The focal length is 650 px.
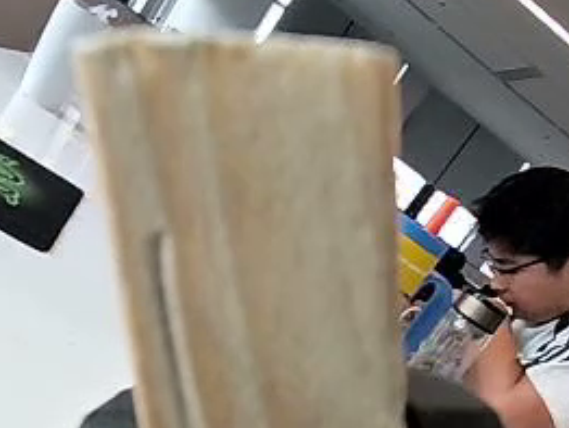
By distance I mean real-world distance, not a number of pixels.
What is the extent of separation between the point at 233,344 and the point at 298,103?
2.1cm

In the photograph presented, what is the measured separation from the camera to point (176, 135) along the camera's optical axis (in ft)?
0.182

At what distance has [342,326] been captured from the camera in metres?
0.057

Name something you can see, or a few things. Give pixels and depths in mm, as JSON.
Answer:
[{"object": "leg", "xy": [261, 426], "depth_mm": 57}]

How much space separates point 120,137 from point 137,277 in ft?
0.038

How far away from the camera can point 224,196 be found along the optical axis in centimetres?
5.6

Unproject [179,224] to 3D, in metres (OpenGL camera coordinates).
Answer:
(-0.009, -0.001, -0.056)

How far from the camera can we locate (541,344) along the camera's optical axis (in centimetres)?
105.9

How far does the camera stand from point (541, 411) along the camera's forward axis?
95.9 cm

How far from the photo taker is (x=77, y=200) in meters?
0.686

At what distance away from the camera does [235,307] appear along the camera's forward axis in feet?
0.184

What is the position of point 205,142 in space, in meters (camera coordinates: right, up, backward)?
(-0.006, 0.006, -0.055)

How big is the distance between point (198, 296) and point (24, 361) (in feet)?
1.124

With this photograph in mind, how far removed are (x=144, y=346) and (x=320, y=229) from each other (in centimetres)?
1.9

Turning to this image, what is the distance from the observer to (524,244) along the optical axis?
1081mm
